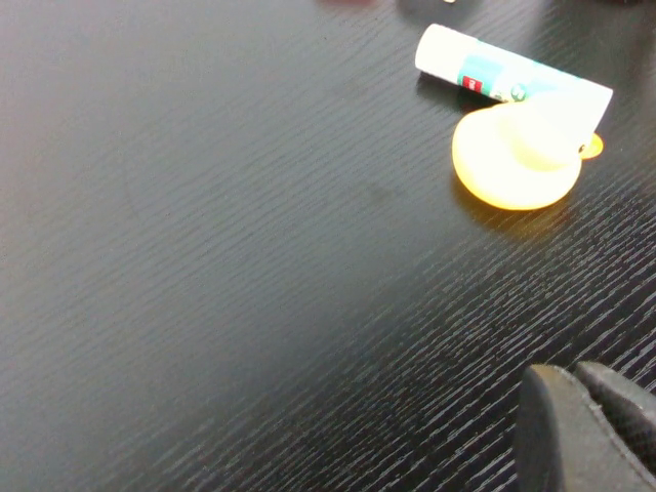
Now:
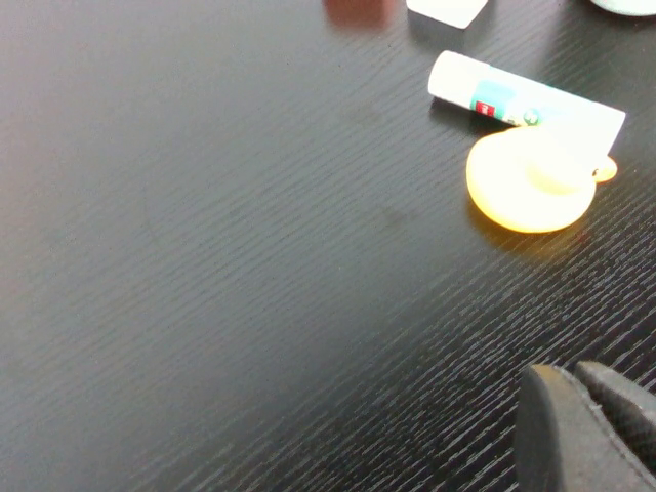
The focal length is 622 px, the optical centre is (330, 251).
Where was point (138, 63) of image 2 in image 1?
[119, 32]
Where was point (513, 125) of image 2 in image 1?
[499, 101]
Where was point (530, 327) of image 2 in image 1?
[513, 305]
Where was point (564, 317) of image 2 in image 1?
[547, 294]
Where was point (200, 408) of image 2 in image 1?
[180, 384]
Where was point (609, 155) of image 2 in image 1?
[596, 132]
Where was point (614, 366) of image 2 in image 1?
[596, 344]
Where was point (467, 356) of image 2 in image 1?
[450, 333]
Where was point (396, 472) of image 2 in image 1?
[376, 447]
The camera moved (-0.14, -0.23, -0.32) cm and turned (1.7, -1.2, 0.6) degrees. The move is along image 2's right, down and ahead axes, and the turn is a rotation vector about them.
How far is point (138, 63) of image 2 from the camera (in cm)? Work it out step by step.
In image 1: (119, 32)
Lens distortion: small
Corrected for the turn = (119, 32) rotated by (-1.7, 1.2, -0.6) degrees = (133, 56)
Shift in y = 56 - 63 = -7 px, too small to triangulate
Depth: about 33.3 cm
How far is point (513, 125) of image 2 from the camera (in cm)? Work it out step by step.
In image 1: (499, 101)
Lens distortion: small
Corrected for the turn = (499, 101) rotated by (-1.7, 1.2, -0.6) degrees = (510, 118)
Shift in y = 118 - 125 = -7 px, too small to triangulate
Depth: about 27.2 cm
